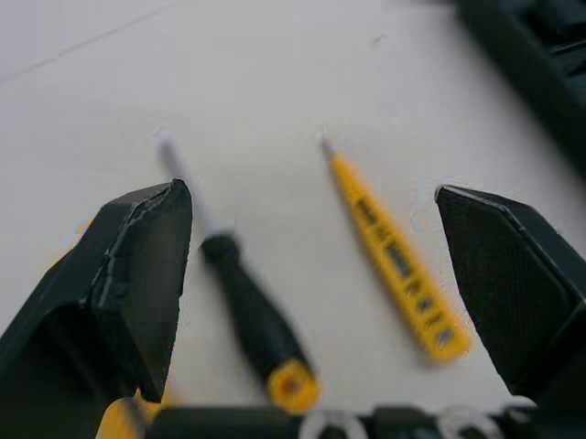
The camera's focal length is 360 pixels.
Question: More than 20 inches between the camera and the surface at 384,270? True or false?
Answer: False

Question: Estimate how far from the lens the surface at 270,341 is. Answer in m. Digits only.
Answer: 0.153

